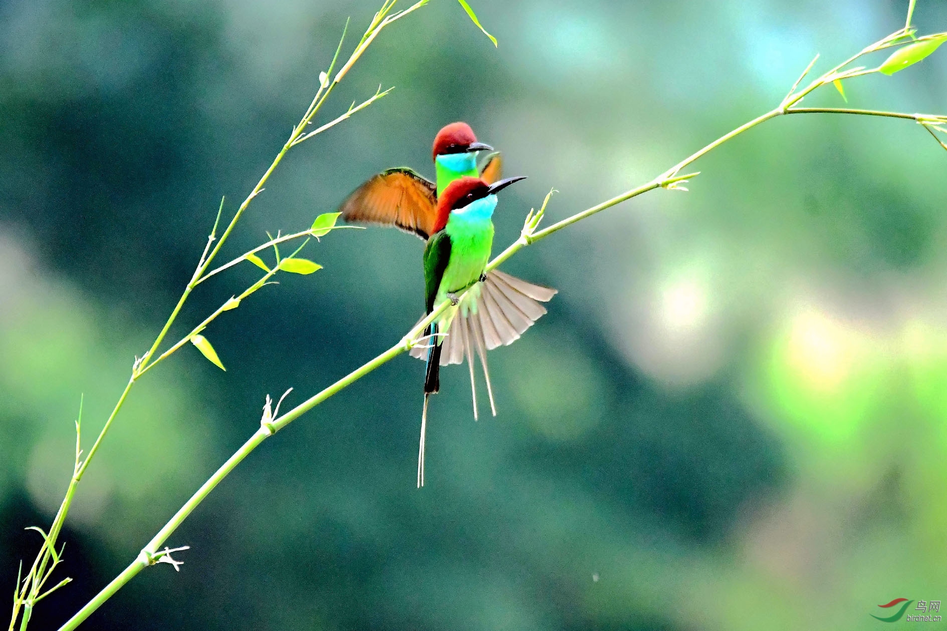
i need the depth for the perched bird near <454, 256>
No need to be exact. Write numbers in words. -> One hundred nine centimetres.
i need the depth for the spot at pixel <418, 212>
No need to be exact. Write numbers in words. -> One hundred twenty-nine centimetres.
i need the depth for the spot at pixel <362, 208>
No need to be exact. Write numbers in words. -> One hundred twenty-six centimetres.
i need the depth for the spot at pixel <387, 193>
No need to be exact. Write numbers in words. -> One hundred twenty-seven centimetres.
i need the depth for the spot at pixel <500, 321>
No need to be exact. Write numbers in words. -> One hundred eleven centimetres.
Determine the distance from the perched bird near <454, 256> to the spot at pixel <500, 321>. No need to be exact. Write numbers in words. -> Seven centimetres.
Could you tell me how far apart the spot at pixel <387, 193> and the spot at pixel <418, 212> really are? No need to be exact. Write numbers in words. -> Four centimetres.
